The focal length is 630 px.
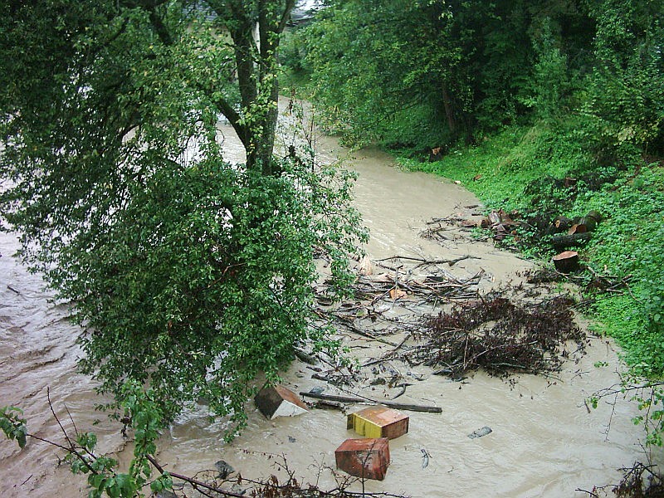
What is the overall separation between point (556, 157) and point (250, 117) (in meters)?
9.29

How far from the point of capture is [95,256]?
577 centimetres

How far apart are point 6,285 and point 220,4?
5.67m

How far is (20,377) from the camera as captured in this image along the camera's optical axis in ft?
23.4

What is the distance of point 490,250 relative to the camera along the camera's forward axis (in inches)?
437

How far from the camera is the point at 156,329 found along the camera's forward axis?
5.84 metres

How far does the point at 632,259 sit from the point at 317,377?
3541 millimetres

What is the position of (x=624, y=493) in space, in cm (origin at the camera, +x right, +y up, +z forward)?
(236, -198, 509)

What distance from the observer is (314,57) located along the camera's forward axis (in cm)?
1157

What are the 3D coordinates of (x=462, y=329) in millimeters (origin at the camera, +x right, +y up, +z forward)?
(1582, -979, 7629)

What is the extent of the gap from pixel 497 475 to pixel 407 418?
3.11 feet

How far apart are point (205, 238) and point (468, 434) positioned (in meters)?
3.14

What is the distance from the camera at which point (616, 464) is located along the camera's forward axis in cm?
559

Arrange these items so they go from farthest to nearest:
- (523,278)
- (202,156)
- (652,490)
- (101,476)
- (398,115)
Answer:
(398,115), (523,278), (202,156), (652,490), (101,476)

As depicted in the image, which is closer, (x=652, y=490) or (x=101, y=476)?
(x=101, y=476)

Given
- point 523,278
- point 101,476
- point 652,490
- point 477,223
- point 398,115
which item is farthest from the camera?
point 398,115

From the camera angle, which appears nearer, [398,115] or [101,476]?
[101,476]

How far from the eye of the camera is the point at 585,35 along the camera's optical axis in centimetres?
1534

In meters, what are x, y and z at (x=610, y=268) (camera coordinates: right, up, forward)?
(4.02, -0.28, 9.11)

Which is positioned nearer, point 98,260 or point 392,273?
point 98,260

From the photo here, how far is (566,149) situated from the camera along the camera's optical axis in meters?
13.3

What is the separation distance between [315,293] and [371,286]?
35.3 inches

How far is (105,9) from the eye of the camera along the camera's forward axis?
239 inches
